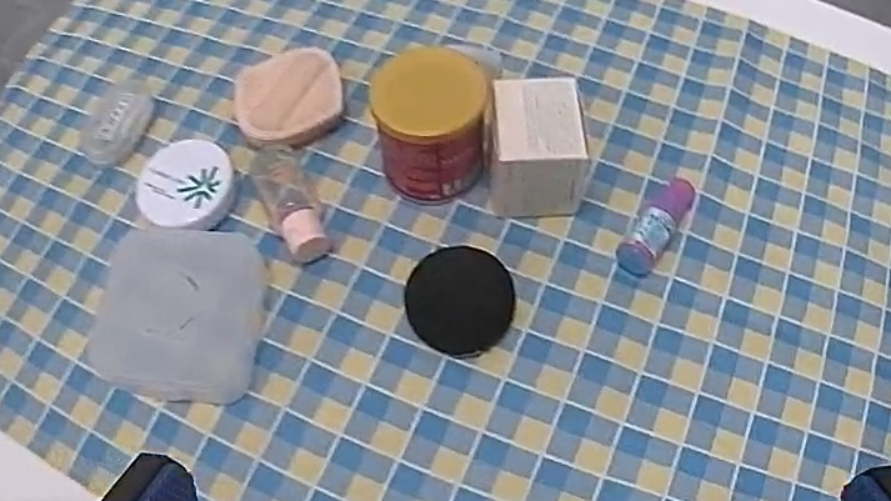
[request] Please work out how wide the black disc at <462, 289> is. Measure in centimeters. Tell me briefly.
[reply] Around 5.2 cm across.
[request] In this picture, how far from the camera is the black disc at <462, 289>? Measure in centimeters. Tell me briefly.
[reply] Around 36.8 cm.
